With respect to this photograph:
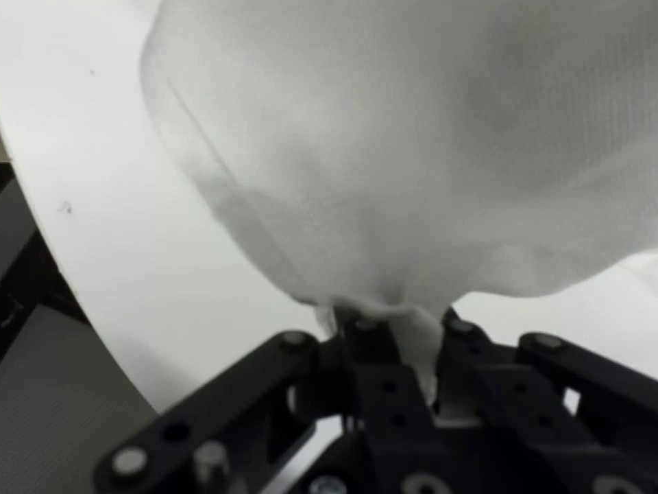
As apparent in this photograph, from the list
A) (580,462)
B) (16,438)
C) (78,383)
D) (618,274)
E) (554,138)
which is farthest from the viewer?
(78,383)

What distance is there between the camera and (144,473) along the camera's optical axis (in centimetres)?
8.1

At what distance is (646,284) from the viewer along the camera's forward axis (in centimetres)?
20.0

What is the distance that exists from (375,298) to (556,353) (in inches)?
1.89

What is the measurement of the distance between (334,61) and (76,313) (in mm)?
462

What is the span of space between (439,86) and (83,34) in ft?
0.34

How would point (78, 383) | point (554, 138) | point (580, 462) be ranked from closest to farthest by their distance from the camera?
1. point (580, 462)
2. point (554, 138)
3. point (78, 383)

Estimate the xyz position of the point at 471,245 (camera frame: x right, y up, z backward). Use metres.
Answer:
(0.044, 0.001, -0.160)

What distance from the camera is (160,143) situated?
16.8 centimetres

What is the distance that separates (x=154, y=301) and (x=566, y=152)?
17.1 centimetres

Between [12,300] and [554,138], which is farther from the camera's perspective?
[12,300]

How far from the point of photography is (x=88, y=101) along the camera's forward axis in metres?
0.16

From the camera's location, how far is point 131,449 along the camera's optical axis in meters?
0.09

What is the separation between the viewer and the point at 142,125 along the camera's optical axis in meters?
0.16

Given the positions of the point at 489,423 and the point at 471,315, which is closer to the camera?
the point at 489,423

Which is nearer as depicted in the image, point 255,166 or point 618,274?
point 255,166

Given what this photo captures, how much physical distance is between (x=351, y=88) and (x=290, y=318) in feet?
0.38

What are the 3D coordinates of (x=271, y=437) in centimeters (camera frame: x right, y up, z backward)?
(-1.3, -4.3, -11.3)

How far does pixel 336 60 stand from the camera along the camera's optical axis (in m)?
0.14

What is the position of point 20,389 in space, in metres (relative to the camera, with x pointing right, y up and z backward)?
(-0.261, -0.121, -0.405)

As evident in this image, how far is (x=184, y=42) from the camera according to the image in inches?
5.48

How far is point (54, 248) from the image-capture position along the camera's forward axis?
0.20 m

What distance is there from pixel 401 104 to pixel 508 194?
0.04m
